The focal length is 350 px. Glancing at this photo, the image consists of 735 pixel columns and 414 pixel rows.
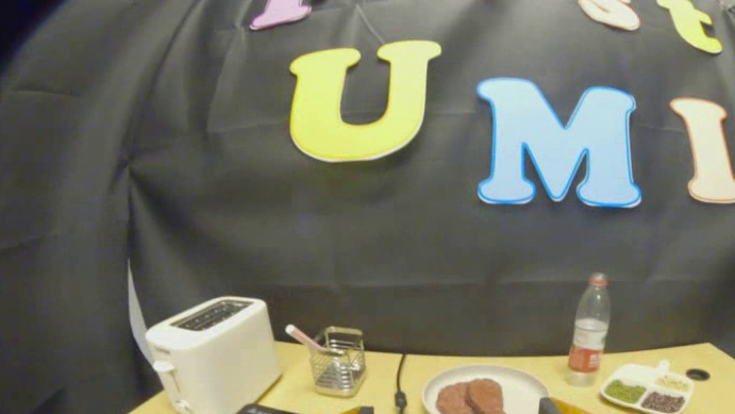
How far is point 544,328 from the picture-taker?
633 millimetres

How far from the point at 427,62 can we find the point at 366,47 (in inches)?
6.43

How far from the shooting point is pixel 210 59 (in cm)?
88.7

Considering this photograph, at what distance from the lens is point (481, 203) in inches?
27.22

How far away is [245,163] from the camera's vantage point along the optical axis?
804 millimetres

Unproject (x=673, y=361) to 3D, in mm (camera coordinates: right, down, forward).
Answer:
(640, 352, 427)

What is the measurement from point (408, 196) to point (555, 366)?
0.522 metres

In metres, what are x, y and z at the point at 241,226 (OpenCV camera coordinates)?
(-0.313, 0.042, 0.805)

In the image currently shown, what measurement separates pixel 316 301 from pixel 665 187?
892 mm

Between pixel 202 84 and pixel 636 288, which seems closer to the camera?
pixel 636 288

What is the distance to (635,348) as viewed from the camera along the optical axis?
0.549 meters

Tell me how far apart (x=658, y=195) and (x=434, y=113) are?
56.7 cm

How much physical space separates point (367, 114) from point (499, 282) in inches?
20.51

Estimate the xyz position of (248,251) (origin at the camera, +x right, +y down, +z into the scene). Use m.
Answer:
(-0.299, 0.113, 0.803)

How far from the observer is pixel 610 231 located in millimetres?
606

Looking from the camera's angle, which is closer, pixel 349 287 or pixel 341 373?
pixel 341 373

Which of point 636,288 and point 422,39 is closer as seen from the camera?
point 636,288

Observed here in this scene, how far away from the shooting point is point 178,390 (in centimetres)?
40.2

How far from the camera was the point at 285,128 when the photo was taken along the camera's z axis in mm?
783

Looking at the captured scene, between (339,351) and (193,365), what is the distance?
262mm

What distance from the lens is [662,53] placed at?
1.941ft
